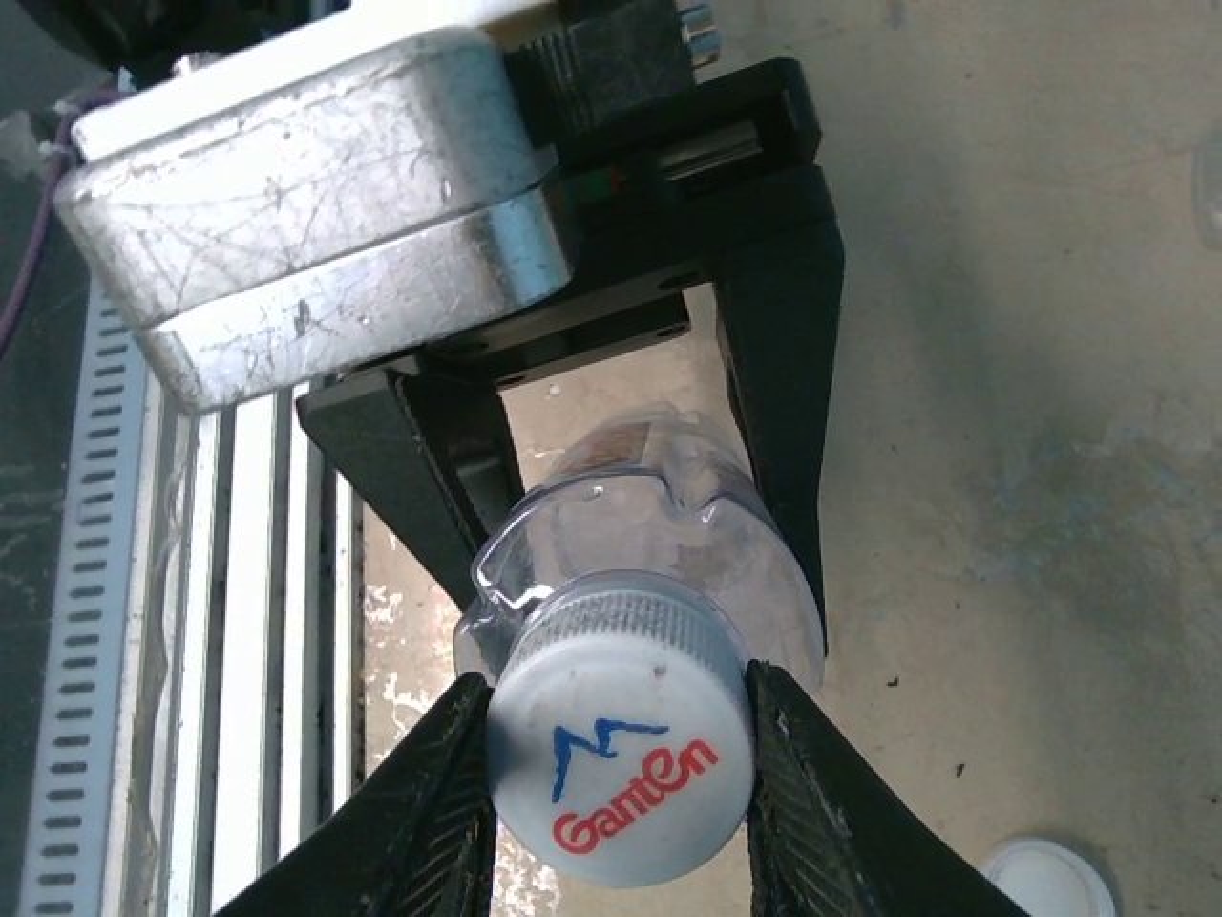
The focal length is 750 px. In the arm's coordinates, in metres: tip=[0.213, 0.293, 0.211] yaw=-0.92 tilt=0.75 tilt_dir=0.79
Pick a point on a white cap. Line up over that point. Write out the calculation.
White cap: at (613, 755)
Spot straight below the gripper: (622, 709)
Gap right in the image ≈ 0.001 m
Gap up in the image ≈ -0.004 m
Image right, in the arm's axes = (cos(yaw), sin(yaw)) = (cos(-0.92), sin(-0.92)) = (0.606, -0.796)
Image up, in the arm's axes = (-sin(yaw), cos(yaw)) = (0.796, 0.606)
Move = gap right * image right + gap up * image up = 0.001 * (0.606, -0.796) + (-0.004) * (0.796, 0.606) = (-0.003, -0.003) m
Target = tip + move = (0.213, 0.293) + (-0.003, -0.003) = (0.210, 0.290) m
Length of the move = sqrt((-0.003)^2 + (-0.003)^2) = 0.004 m
Lined up to begin with (within 0.02 m)? 0.004 < 0.02, so yes
